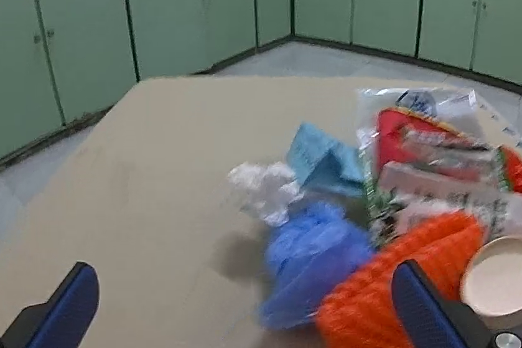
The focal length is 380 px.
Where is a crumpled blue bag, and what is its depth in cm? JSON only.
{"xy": [308, 262], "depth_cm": 19.2}
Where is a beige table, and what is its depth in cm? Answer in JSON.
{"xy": [152, 206], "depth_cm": 33.4}
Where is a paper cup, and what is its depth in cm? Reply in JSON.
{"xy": [507, 287], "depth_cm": 15.4}
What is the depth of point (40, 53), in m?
1.329
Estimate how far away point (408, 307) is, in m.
0.098
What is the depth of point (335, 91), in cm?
53.8
